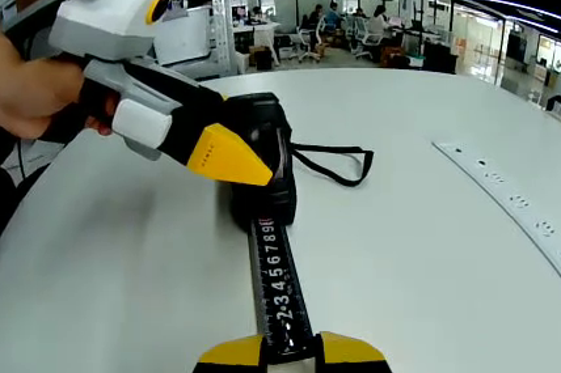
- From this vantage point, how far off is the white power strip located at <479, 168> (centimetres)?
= 26.4
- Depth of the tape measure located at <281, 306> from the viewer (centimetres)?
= 13.5
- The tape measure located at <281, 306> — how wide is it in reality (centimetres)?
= 2.6
